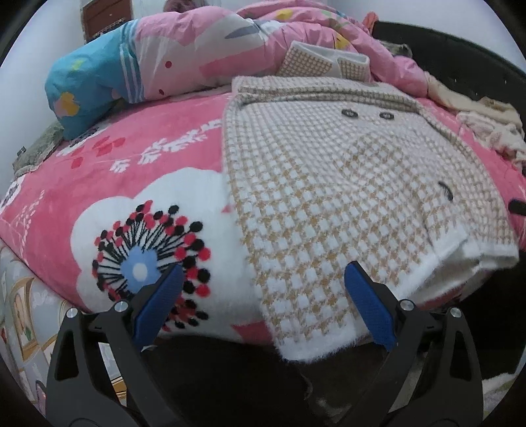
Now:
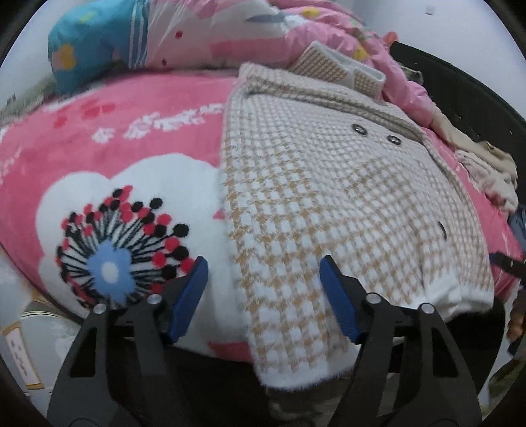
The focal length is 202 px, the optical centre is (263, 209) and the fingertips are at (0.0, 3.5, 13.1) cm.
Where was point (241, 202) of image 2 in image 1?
[243, 194]
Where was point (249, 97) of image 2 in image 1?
[242, 108]
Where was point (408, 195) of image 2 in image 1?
[401, 161]
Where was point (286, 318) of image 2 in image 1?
[292, 286]
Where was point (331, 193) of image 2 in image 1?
[323, 174]
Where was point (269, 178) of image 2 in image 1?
[266, 172]
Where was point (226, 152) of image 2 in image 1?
[227, 158]
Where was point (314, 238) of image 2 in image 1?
[309, 211]
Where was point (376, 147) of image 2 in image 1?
[368, 126]
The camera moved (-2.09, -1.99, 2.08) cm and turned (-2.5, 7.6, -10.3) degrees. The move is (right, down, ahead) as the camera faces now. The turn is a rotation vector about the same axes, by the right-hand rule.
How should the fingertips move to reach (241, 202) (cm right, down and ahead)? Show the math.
Same point in image 1: (243, 194)
Lens distortion: small
Without the rotation = (243, 194) rotated by (2.5, -7.6, 10.3) degrees = (219, 179)
Shift in y = 179 - 202 = -23 px
Pixels from centre = 179 - 209 = -30 px
Depth = (focal length * move down - pixels from centre * move ahead) / shift = (202 * (-1.99) - (-30) * 2.08) / (-23) = (-401.98 - (-62.4)) / (-23) = -339.58 / (-23) = 14.8 cm
Right of the camera = (x - centre x) * depth / focal length = (241 - 263) * 14.8 / 202 = -1.6 cm
Down from the camera = (y - centre y) * depth / focal length = (202 - 209) * 14.8 / 202 = -0.5 cm
From the fingertips = (right, down, depth) - fingertips = (-1.6, -0.5, 14.8) - (0.0, 3.5, 13.1) = (-1.6, -4.0, 1.7) cm
Would closing now pinch that exact spot? no
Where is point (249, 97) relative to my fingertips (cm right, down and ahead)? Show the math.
Same point in image 1: (242, 108)
Lens distortion: too large to triangulate
Depth by eye: about 27.9 cm
Right of the camera: about -2.3 cm
Down from the camera: about -17.5 cm
From the fingertips = (right, down, depth) - fingertips = (-2.3, -17.5, 27.9) - (0.0, 3.5, 13.1) = (-2.3, -21.0, 14.8) cm
Would closing now pinch that exact spot? no
